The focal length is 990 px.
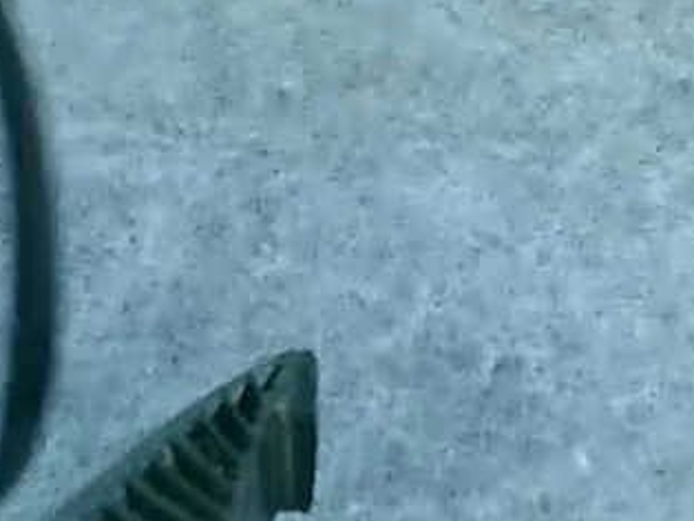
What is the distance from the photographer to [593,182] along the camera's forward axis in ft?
0.605

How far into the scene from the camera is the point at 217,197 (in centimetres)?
18.5

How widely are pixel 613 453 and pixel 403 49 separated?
8.7cm

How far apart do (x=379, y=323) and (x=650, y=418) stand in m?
0.048

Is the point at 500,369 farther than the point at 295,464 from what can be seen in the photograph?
Yes

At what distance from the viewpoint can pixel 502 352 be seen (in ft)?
0.560

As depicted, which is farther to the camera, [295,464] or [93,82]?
[93,82]

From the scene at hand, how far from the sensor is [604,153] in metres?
0.187

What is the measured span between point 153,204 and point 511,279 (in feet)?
0.219

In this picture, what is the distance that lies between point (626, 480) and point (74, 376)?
9.3 cm

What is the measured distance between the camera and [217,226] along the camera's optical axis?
0.599 feet

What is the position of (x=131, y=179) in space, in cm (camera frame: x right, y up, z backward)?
(-4.0, 1.5, -18.7)

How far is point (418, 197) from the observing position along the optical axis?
184mm

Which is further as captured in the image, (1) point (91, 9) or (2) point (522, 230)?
(1) point (91, 9)

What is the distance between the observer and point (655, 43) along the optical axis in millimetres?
197

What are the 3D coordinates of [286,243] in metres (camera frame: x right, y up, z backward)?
(-0.011, 0.003, -0.181)

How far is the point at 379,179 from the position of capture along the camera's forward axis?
186 mm
